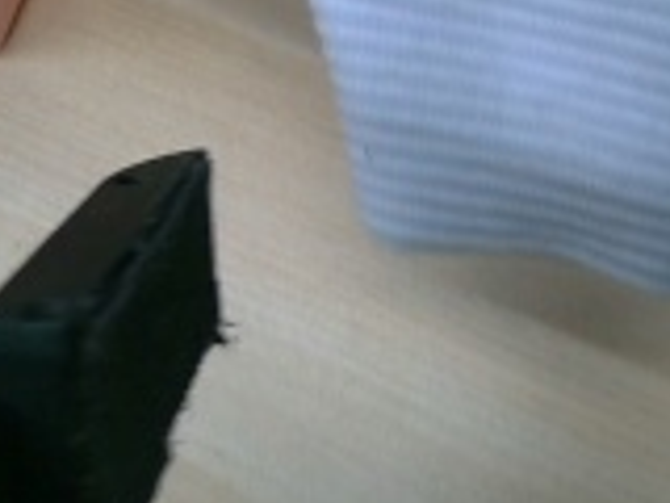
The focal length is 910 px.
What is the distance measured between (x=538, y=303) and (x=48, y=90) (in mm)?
108

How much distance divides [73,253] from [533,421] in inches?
4.25

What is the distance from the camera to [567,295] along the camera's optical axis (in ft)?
0.533

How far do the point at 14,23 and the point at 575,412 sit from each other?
0.445ft

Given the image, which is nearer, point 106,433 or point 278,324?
point 106,433

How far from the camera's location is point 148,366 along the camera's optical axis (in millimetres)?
84

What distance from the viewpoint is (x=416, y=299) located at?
171 mm

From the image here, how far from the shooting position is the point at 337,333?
17.6 centimetres

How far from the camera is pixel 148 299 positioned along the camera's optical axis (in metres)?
0.082

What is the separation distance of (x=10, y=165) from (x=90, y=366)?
136 mm

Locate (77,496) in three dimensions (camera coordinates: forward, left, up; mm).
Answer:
(74, 19, -18)

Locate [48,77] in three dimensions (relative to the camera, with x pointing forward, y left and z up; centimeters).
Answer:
(19.1, 5.9, 3.6)

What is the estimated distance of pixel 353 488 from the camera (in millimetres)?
177

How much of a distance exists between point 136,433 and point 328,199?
0.324ft

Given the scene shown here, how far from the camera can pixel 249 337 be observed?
18.1 cm

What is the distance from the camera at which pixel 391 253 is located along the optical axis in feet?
0.564

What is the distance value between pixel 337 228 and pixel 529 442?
2.08 inches

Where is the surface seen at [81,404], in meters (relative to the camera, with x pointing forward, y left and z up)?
(0.071, 0.019, -0.011)

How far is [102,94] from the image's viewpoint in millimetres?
188
